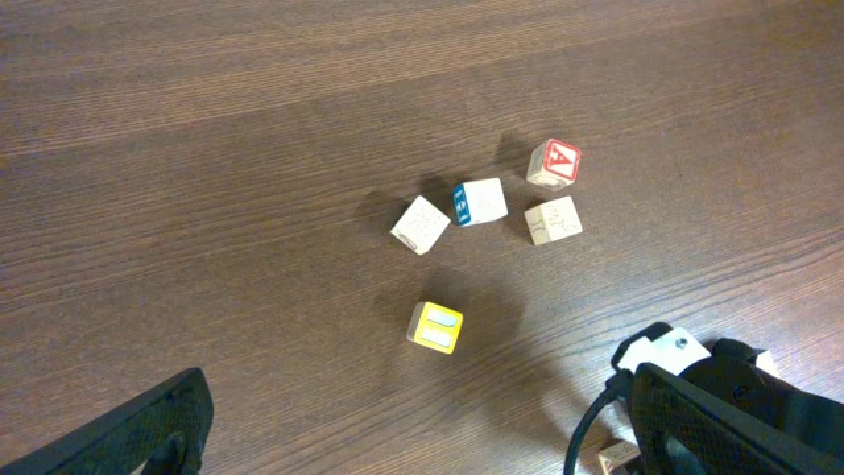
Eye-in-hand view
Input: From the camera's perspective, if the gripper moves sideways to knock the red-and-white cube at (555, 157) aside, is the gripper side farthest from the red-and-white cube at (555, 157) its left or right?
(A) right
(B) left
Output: B
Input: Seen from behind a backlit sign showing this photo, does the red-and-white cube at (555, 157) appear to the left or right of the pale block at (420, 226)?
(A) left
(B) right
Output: A
